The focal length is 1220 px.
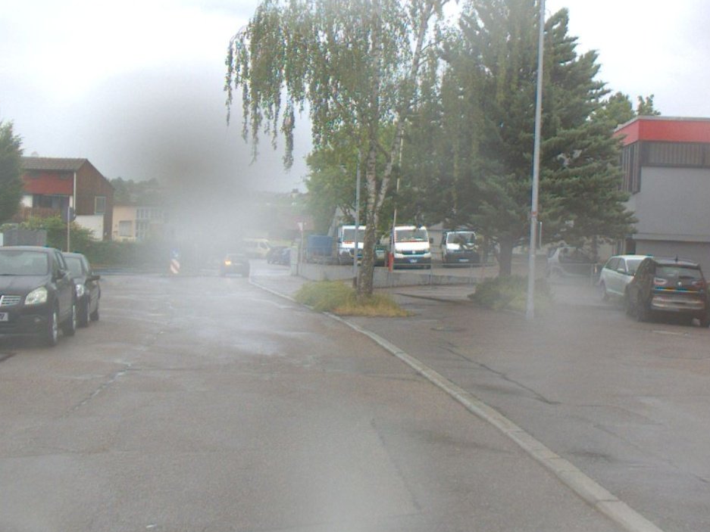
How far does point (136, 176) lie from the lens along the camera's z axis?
69586 millimetres

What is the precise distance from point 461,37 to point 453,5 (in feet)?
2.74

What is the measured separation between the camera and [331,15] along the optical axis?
29949 mm

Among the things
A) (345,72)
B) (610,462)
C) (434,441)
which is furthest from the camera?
(345,72)

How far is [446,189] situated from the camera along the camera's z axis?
3649cm

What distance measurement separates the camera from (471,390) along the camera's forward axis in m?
14.1

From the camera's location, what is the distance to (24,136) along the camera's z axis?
2377 inches

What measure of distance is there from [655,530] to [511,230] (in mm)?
28573

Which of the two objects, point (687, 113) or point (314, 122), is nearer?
point (314, 122)

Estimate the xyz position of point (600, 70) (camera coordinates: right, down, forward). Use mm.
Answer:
(7190, -5463, 35736)

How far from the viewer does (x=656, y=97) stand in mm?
78877

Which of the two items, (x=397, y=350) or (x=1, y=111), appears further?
(x=1, y=111)

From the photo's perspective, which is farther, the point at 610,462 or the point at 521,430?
the point at 521,430

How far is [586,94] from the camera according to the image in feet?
114

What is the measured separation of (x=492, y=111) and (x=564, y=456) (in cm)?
2508

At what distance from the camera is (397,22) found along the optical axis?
34.2 meters

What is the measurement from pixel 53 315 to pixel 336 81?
41.9 feet

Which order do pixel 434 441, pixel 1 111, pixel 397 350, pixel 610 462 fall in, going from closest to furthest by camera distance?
pixel 610 462
pixel 434 441
pixel 397 350
pixel 1 111

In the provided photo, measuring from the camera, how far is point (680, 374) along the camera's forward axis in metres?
16.3

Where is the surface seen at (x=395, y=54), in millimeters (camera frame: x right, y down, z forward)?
(1086, -5481, 33108)

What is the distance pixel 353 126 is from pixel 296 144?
1945 millimetres

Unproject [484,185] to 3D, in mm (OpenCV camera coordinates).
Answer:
(3413, -2040, 32245)

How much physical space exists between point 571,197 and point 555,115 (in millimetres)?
2145
